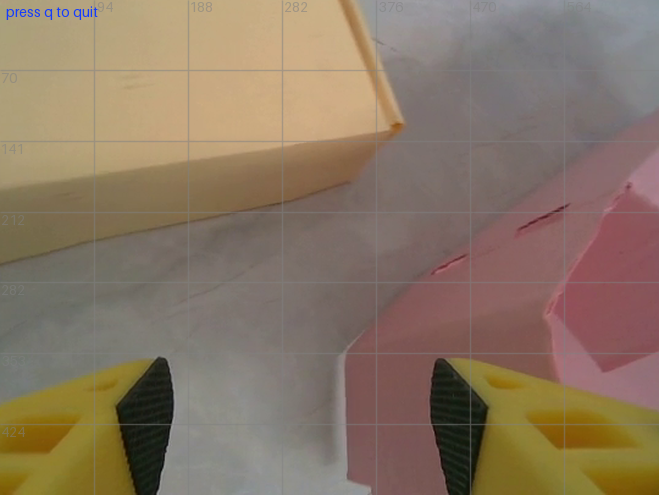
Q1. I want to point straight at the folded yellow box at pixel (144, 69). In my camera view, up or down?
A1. That's a move up.

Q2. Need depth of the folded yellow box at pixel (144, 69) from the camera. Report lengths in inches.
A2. Approximately 5.7 inches.

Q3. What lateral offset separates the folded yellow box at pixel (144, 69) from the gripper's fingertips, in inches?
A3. Roughly 1.8 inches to the left for the folded yellow box at pixel (144, 69).

